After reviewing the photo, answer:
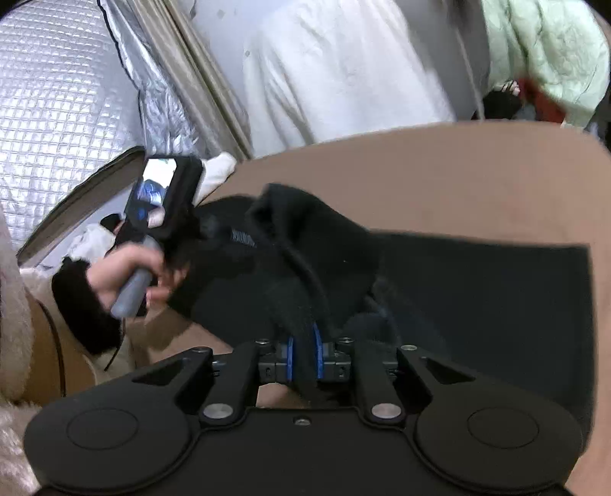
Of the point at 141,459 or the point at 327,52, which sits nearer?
the point at 141,459

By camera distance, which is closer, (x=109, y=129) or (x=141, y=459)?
(x=141, y=459)

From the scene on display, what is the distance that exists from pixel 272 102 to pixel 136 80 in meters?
0.908

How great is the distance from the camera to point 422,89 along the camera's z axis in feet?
2.422

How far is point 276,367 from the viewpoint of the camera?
0.320 feet

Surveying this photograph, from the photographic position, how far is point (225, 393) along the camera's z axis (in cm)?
6.6

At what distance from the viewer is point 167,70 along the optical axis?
1.200 meters

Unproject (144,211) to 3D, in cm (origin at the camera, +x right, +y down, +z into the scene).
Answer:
(-16.9, -6.4, 26.9)

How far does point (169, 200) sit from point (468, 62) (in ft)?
3.718

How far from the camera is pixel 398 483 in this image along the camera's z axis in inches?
1.47

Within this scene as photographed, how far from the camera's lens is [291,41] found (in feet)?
2.698

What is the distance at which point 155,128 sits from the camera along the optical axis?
51.01 inches

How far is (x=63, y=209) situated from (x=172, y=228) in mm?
1225

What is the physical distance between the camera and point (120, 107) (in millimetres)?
1119

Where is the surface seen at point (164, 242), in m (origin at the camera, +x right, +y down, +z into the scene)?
(-0.149, -0.031, 0.281)

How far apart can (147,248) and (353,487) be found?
29.6cm

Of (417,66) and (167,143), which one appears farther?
(167,143)

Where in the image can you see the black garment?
(477, 289)
